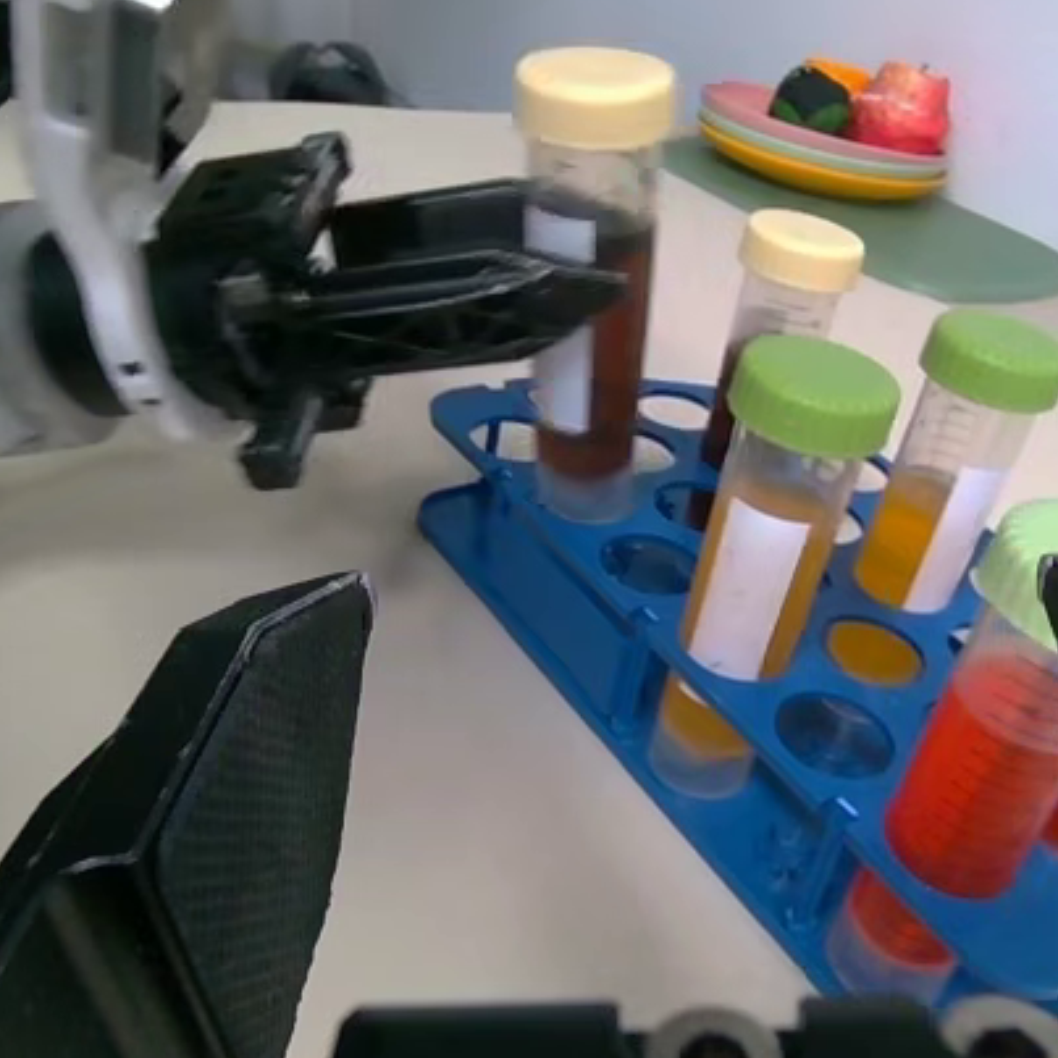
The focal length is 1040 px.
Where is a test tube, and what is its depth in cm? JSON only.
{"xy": [594, 108], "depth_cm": 22.0}
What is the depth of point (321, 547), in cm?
31.6
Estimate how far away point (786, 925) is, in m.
0.236
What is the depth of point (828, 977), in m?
0.227
